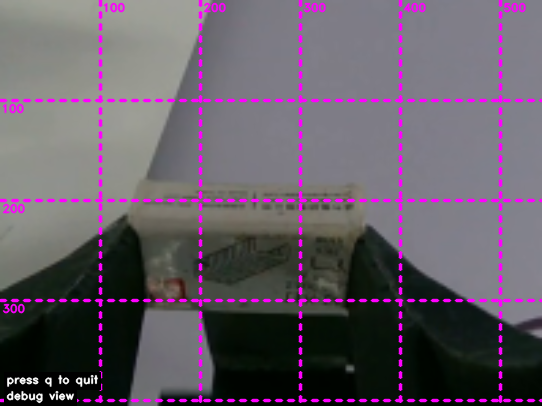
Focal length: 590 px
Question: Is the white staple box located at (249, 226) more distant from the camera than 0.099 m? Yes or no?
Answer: yes

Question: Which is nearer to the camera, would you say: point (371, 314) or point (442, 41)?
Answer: point (371, 314)

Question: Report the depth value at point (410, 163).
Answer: roughly 0.670 m

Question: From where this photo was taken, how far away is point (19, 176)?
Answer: roughly 0.511 m

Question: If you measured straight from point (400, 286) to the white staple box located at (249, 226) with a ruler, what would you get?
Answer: roughly 0.044 m

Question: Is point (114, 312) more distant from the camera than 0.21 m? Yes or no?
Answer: no

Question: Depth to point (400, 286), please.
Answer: roughly 0.098 m

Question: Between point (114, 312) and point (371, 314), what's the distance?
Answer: roughly 0.050 m

